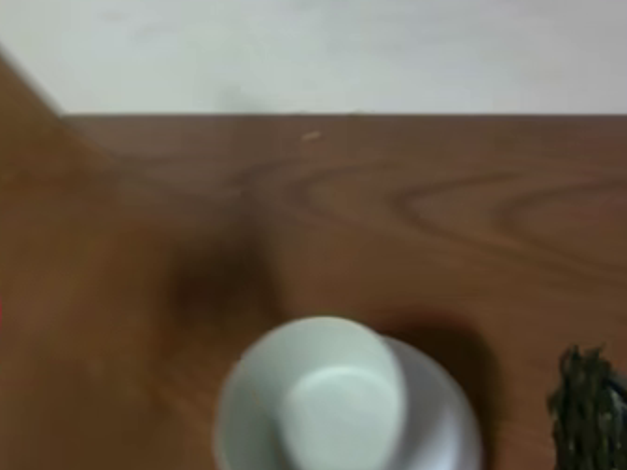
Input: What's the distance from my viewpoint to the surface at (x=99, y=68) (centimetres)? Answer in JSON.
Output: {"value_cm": 81.4}
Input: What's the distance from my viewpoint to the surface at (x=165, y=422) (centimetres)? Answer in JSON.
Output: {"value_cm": 50.3}
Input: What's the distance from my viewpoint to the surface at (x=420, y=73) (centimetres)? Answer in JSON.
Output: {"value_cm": 55.4}
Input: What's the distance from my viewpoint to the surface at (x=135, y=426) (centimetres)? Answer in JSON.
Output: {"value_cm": 51.4}
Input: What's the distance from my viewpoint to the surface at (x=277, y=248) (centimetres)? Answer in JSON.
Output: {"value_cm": 57.2}
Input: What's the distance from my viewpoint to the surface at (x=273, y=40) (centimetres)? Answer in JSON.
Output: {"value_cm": 60.4}
